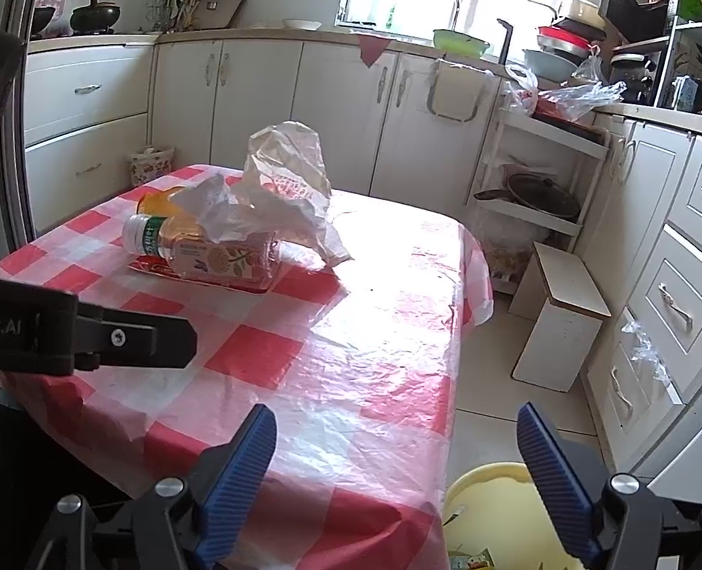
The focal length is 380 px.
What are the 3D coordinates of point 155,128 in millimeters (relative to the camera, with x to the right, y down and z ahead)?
(-930, -735, 1516)

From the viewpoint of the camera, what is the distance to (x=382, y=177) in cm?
141.0

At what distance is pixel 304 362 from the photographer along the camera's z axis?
26.2cm

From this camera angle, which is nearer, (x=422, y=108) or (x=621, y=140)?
(x=621, y=140)

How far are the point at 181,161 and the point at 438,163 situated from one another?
44.57 inches

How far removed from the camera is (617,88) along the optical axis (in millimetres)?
872

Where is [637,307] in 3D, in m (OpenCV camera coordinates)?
(0.627, 0.040, 0.670)

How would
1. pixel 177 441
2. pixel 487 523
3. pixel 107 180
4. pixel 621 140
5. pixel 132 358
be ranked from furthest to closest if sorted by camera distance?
1. pixel 107 180
2. pixel 621 140
3. pixel 487 523
4. pixel 177 441
5. pixel 132 358

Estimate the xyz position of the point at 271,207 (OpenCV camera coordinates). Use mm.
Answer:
(-65, -62, 301)

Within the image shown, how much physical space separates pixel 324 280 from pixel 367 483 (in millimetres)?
218

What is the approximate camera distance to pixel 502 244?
122.1 centimetres

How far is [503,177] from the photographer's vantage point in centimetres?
118.4

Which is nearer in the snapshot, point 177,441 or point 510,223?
point 177,441

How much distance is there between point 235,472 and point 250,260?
247mm

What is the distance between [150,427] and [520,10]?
6.716 feet

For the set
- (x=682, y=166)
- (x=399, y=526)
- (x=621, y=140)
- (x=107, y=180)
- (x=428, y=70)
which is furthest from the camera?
(x=107, y=180)

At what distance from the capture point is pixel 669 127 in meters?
0.613

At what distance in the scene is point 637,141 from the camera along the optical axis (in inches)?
30.12

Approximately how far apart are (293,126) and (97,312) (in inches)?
10.85

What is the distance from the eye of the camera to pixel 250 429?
102 mm

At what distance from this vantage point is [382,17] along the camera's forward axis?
1.601m

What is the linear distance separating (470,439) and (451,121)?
105.6 centimetres
